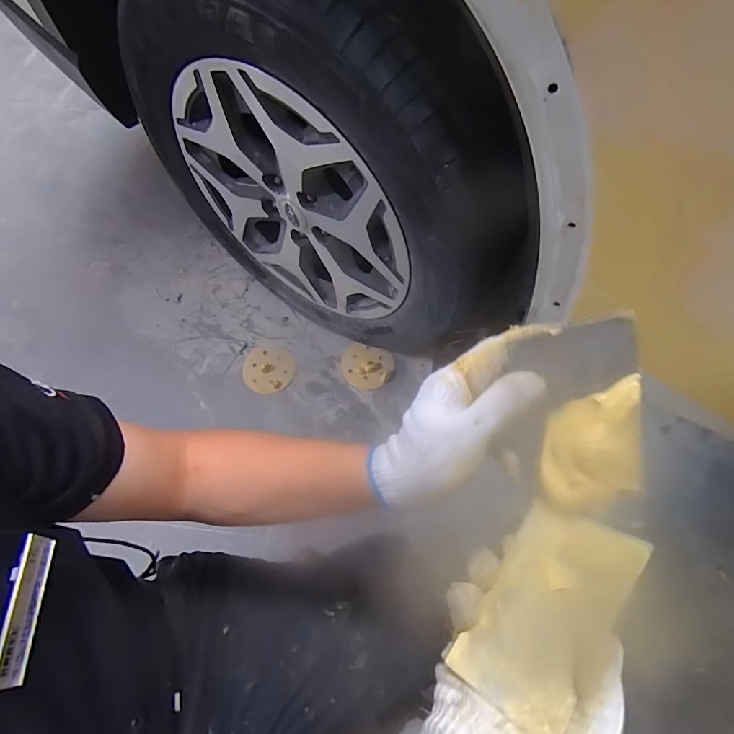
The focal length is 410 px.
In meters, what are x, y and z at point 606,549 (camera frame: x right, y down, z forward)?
(0.157, 0.120, 0.271)

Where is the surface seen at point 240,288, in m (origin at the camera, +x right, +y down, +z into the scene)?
(-0.325, -0.203, 1.061)

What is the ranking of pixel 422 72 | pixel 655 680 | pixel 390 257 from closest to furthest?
pixel 422 72, pixel 390 257, pixel 655 680

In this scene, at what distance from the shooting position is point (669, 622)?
0.752 metres

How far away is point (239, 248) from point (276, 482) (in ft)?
2.265

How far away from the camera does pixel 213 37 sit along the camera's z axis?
1.583 ft

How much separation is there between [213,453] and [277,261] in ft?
1.909

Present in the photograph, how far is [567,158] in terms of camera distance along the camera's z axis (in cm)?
32.6

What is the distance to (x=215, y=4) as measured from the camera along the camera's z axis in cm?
44.2

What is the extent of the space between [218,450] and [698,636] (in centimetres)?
90.2

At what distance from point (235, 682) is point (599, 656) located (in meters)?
0.400

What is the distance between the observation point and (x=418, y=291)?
0.635 metres

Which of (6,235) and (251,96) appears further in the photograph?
(6,235)

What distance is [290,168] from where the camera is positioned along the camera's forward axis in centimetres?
59.3

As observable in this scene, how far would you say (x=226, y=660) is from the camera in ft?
1.532

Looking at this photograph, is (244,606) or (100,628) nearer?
(100,628)

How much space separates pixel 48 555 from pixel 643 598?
0.938 metres

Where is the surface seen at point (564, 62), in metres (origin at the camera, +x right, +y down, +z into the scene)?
(0.131, -0.201, 0.273)

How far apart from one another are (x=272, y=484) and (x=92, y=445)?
0.138 m

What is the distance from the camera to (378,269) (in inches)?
26.21

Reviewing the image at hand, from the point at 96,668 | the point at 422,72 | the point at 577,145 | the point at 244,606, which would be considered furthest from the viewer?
the point at 244,606

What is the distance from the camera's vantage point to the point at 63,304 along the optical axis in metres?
1.169
